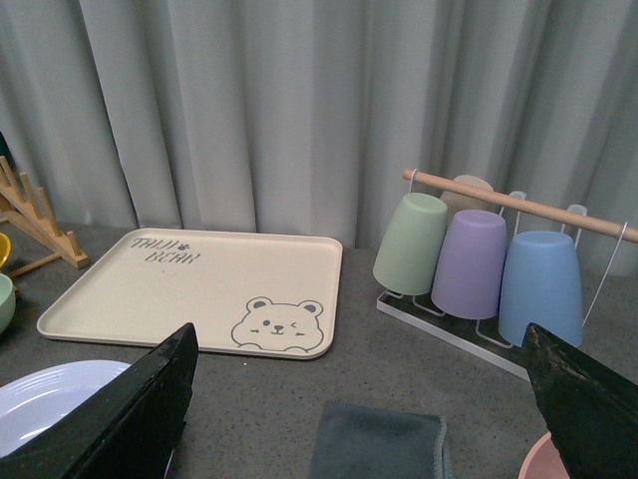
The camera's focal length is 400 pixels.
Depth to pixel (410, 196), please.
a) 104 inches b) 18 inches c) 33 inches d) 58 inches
b)
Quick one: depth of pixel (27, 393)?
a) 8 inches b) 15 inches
b)
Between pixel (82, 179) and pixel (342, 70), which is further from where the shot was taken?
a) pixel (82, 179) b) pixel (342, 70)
a)
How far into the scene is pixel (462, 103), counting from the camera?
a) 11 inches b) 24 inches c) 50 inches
b)
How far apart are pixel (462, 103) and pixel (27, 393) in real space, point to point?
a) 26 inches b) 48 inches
a)
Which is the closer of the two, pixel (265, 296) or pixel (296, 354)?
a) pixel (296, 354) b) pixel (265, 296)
a)
